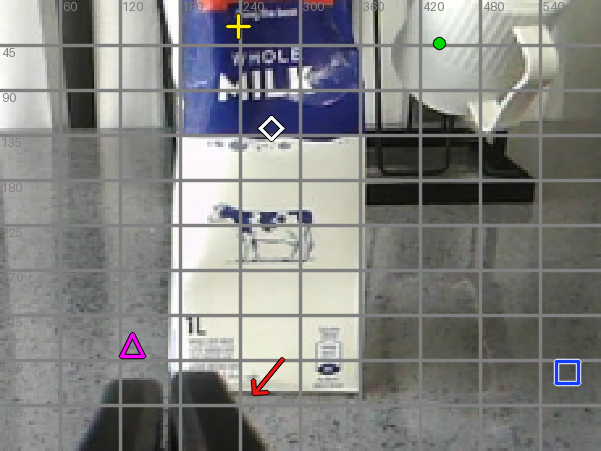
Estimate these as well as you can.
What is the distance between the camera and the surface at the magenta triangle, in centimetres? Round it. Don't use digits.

Forty-one centimetres

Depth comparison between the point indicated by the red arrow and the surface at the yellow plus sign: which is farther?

The point indicated by the red arrow

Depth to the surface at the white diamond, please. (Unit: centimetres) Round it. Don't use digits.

Thirty-three centimetres

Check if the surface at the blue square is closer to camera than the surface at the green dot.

Yes

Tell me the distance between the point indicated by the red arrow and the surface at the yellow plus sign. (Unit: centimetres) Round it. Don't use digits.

Fifteen centimetres

